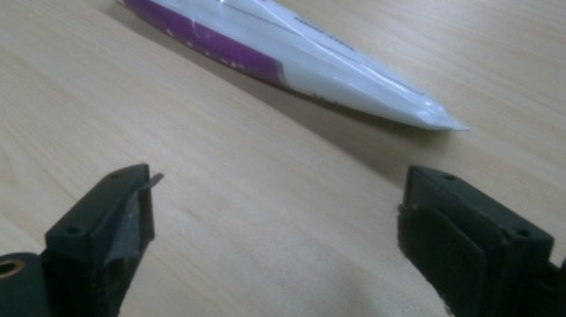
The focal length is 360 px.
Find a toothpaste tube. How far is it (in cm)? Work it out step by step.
Pixel: (206, 9)
Opposite edges: (264, 80), (296, 15)
Apparent size = √((296 - 264)² + (80 - 15)²) = 72 px
Physical size ≈ 3.1 cm
Depth = focal length · physical size / apparent size = 360 · 3.1 / 72 = 15.5 cm
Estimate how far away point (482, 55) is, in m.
0.184
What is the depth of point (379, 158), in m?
0.155
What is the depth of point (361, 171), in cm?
15.2
